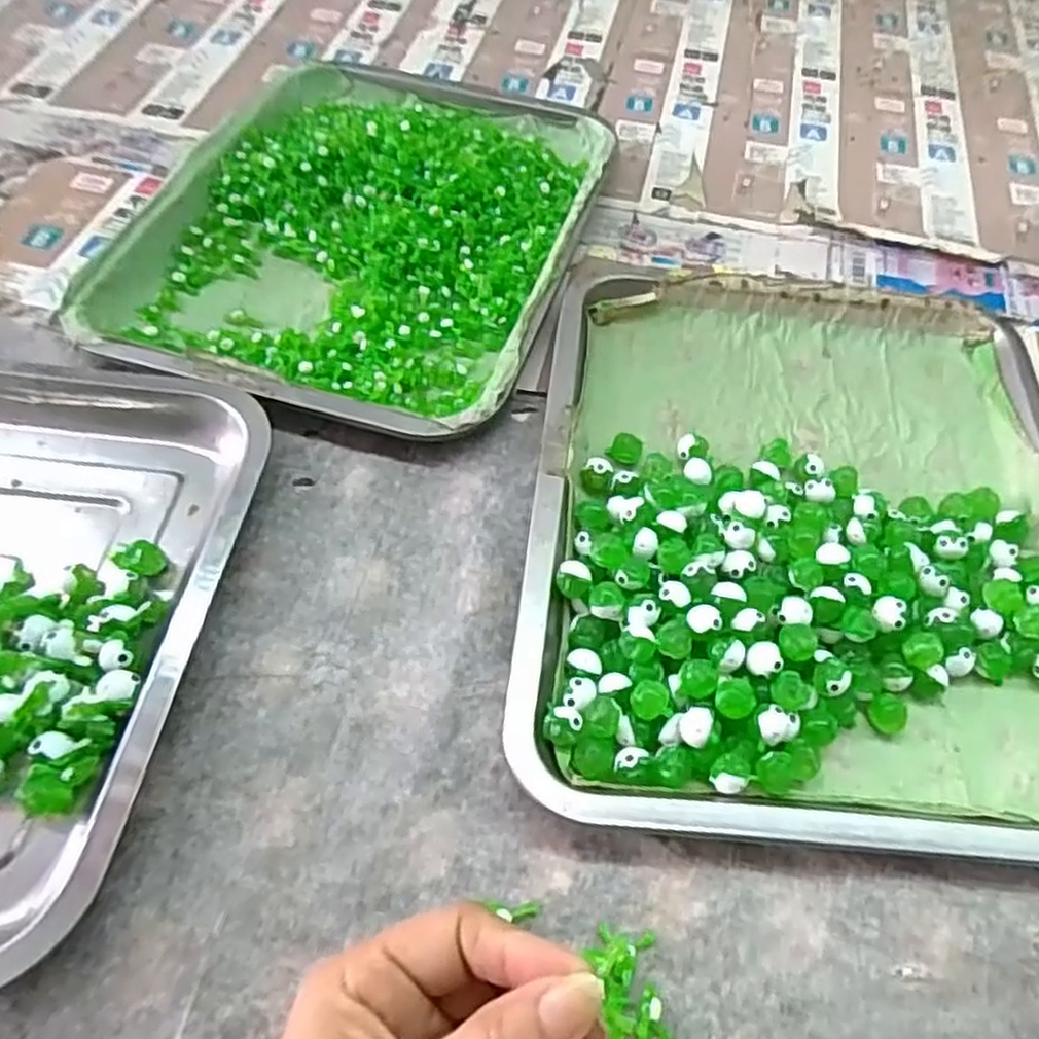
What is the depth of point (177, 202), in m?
0.469
